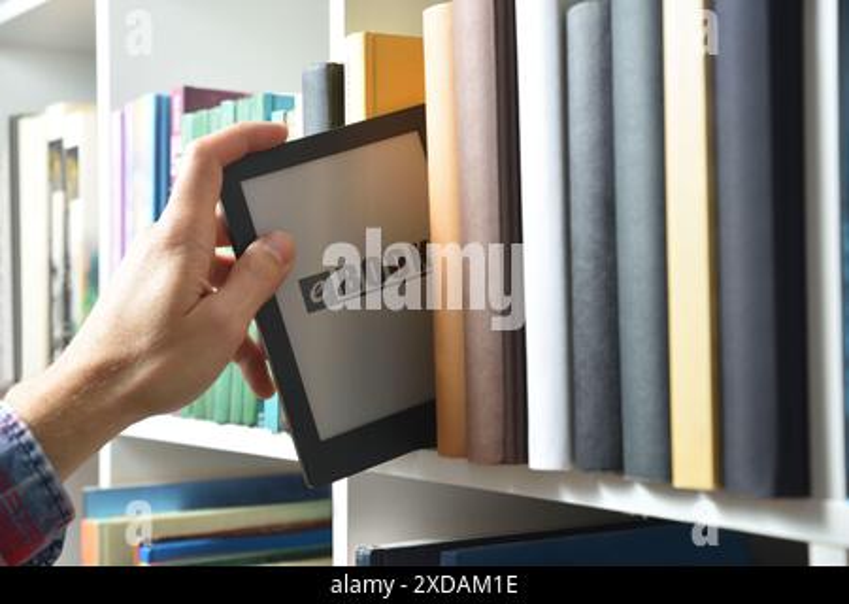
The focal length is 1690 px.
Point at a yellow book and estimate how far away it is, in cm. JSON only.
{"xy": [187, 523], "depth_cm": 114.2}
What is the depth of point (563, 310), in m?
0.79
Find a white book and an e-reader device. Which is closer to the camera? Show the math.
White book: at (34, 248), depth ≈ 137.2 cm
E-reader device: at (348, 287), depth ≈ 84.6 cm
Depths: 84.6 < 137.2
Closer to the camera: e-reader device
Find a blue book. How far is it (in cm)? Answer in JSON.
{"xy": [610, 548], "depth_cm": 91.7}
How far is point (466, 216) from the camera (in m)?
0.81
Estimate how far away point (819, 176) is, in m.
0.70
